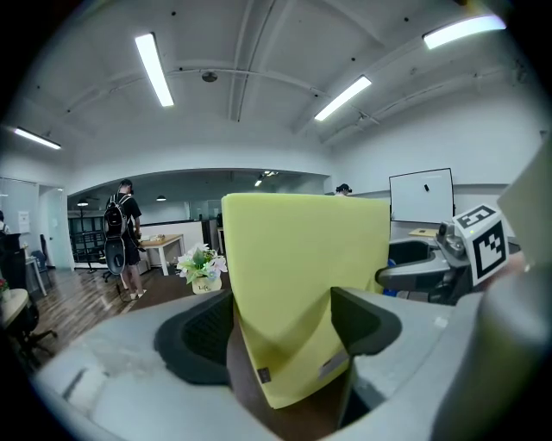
[INFO] point [176, 230] depth (meters): 2.31
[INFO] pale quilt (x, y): not in this picture
[INFO] sensor-to-point [194, 243] distance (meters): 2.46
[INFO] pixel of the yellow folder: [302, 276]
